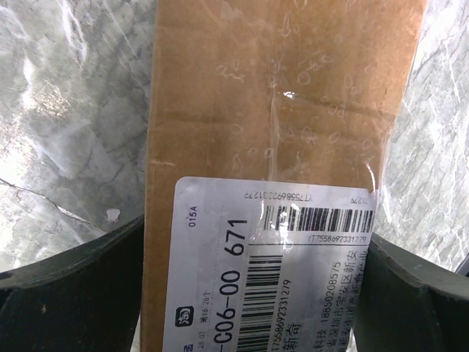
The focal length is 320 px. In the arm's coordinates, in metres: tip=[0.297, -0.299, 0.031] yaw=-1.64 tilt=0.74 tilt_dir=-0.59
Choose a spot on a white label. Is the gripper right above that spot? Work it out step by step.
White label: at (269, 254)
Spot straight below the gripper: (247, 221)
Gap right in the image ≈ -0.014 m (as if seen from straight overhead; perspective puts the point's pixel right of the landing spot)
Gap up in the image ≈ 0.010 m (as if seen from straight overhead; perspective puts the point's pixel below the landing spot)
Image right, in the arm's axes = (cos(yaw), sin(yaw)) = (cos(-1.64), sin(-1.64)) = (-0.069, -0.998)
Image up, in the arm's axes = (-sin(yaw), cos(yaw)) = (0.998, -0.069)
Move = gap right × image right + gap up × image up = -0.014 × (-0.069, -0.998) + 0.010 × (0.998, -0.069) = (0.011, 0.013) m
New position = tip + move = (0.297, -0.299) + (0.011, 0.013) = (0.308, -0.286) m
Length of the move = √(0.011² + 0.013²) = 0.017 m
Lined up (within 0.02 m)? 0.017 < 0.02, so yes
